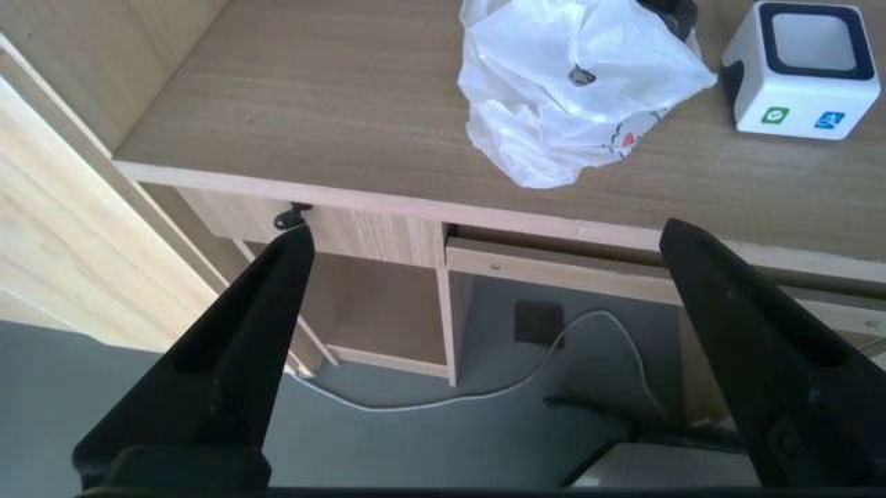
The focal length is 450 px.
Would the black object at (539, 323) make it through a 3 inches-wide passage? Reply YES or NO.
NO
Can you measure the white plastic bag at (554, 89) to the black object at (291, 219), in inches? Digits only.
10.8
